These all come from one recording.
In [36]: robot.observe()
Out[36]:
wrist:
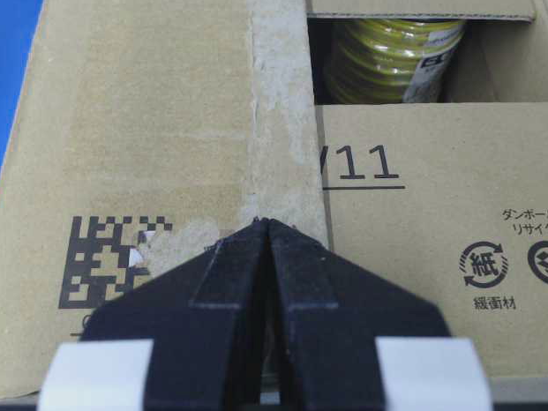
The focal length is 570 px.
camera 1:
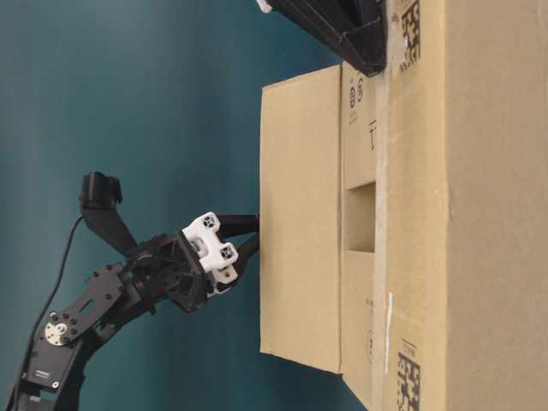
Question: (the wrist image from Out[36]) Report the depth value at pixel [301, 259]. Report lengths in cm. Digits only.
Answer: 12.1

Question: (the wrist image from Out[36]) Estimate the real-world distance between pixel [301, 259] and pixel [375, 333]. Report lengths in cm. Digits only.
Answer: 3.6

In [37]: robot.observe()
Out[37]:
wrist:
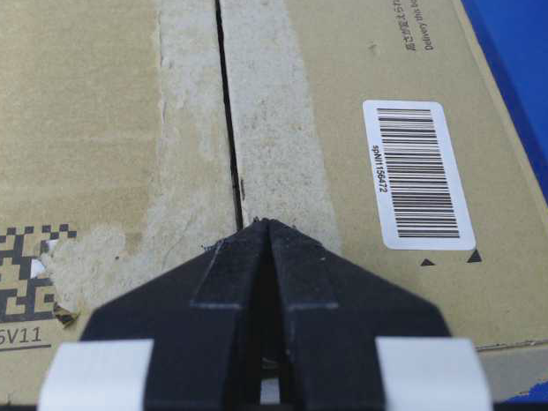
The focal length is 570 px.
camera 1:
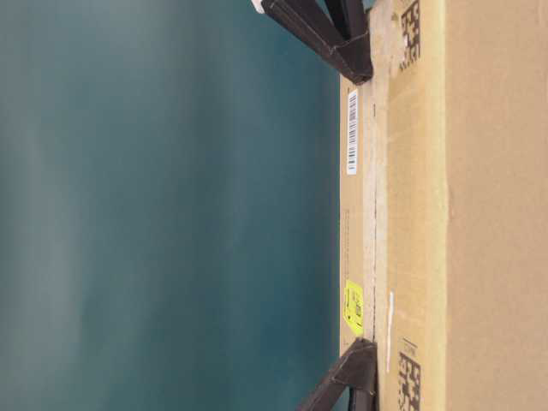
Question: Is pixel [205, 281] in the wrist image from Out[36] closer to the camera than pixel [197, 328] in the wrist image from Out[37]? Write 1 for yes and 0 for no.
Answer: 0

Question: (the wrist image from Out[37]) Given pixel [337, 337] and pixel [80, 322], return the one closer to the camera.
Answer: pixel [337, 337]

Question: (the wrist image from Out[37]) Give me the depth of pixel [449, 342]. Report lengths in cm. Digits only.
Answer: 8.4

